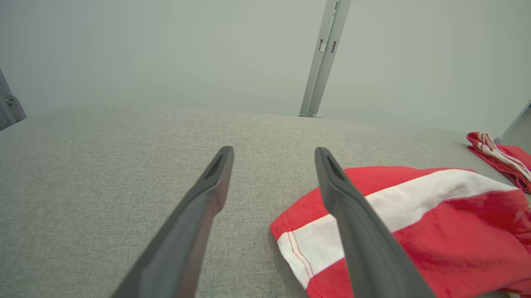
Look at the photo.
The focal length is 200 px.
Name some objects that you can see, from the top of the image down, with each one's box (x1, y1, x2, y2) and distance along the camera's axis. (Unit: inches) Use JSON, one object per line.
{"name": "metal frame post", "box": [300, 0, 351, 117], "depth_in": 24.9}
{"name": "red and white cloth", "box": [270, 166, 531, 298], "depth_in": 7.0}

